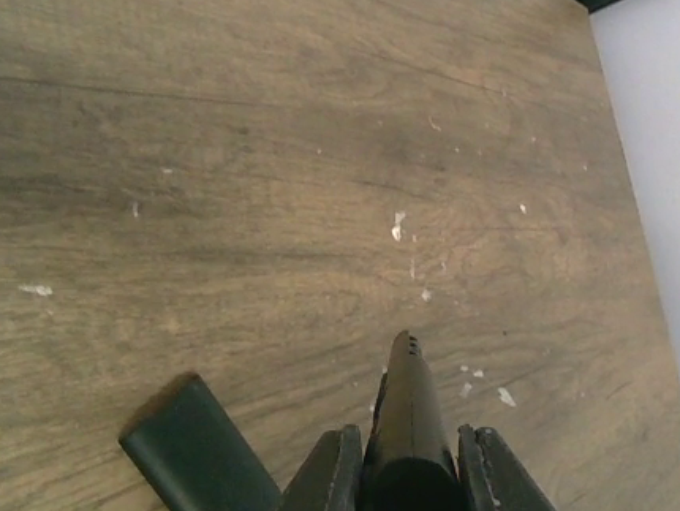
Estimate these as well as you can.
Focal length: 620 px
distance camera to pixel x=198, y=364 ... 0.262m
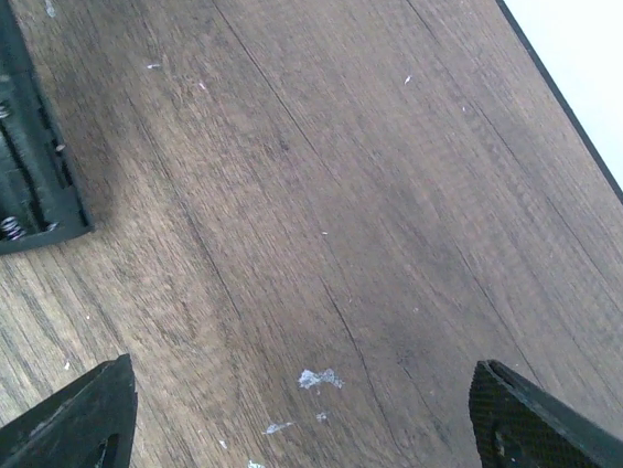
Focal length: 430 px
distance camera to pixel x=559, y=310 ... 0.275m
